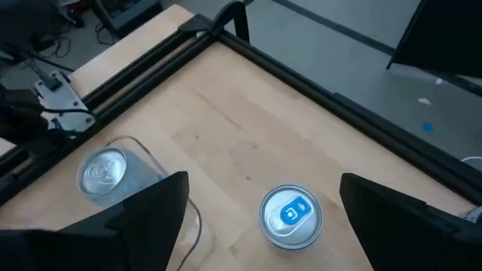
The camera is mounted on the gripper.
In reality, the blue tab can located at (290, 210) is 5.0 centimetres wide.
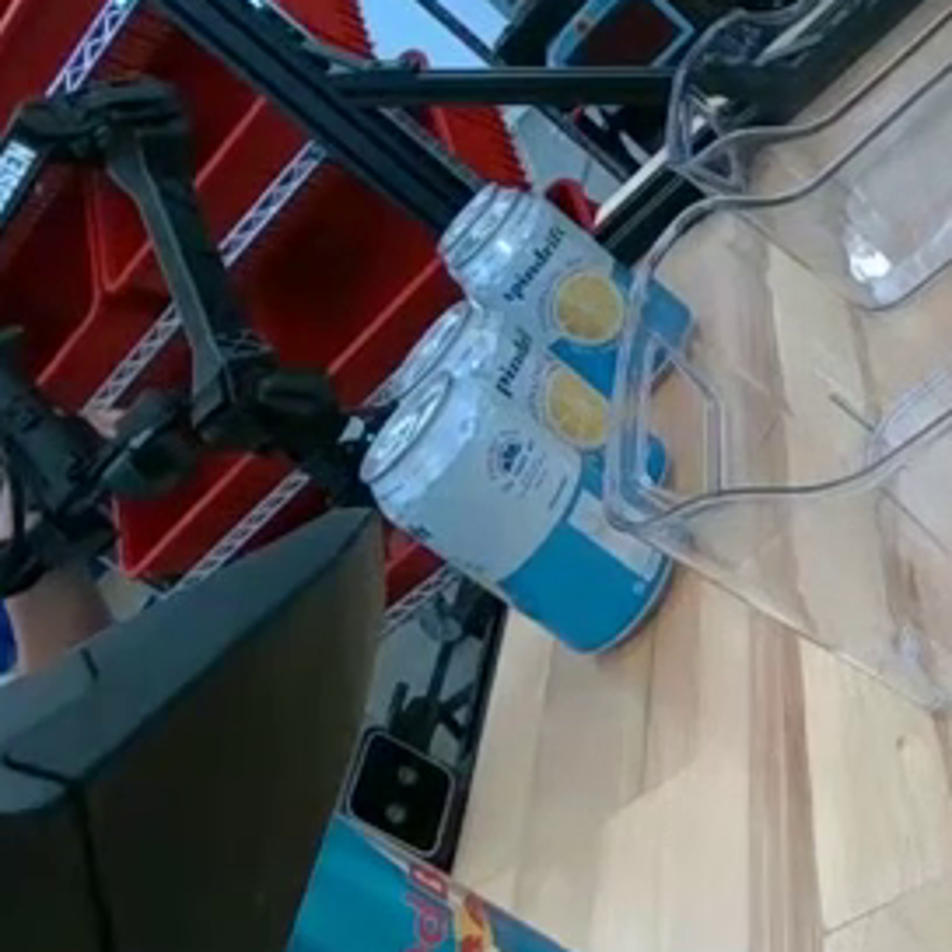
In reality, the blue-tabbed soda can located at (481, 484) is 6.2 centimetres wide.
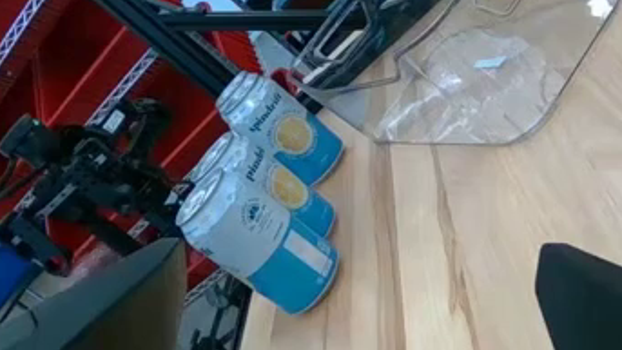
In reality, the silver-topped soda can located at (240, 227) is 6.1 centimetres wide.
